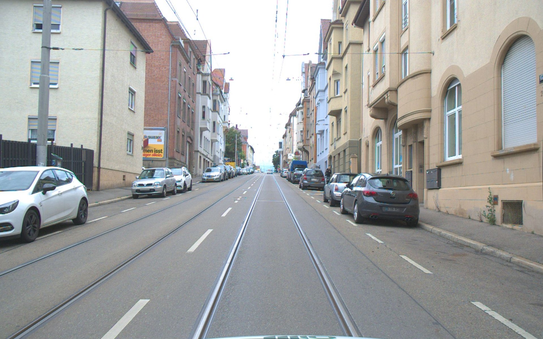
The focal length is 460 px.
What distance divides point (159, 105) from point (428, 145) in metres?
31.5

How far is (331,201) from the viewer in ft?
63.7

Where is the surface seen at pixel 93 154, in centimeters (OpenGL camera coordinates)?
(-937, 59, -2349)

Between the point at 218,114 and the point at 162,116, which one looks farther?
the point at 218,114

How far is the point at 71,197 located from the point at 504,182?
10.9 metres

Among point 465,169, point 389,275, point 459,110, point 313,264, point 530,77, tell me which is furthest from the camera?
point 459,110

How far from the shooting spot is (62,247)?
861 cm

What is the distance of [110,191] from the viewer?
82.1 feet

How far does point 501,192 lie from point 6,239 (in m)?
11.4

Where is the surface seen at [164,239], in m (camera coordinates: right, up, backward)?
(-2.40, -1.48, -9.79)

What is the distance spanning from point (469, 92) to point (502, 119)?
2005 millimetres

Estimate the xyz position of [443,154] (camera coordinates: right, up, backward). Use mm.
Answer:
(6006, 408, -16323)

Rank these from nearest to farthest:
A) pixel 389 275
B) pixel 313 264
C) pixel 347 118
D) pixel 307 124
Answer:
pixel 389 275 → pixel 313 264 → pixel 347 118 → pixel 307 124

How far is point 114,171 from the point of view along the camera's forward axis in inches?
1043

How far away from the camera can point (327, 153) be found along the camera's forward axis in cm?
4744

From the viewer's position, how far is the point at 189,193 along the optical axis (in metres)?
26.2

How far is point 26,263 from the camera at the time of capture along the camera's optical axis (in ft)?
23.7

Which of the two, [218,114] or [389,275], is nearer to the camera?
[389,275]

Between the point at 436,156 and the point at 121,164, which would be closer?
the point at 436,156

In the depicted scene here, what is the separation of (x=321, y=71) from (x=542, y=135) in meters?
41.1

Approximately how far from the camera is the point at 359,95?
34.4m

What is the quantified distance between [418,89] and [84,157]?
16.7 m

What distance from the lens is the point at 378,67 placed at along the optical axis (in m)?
22.4
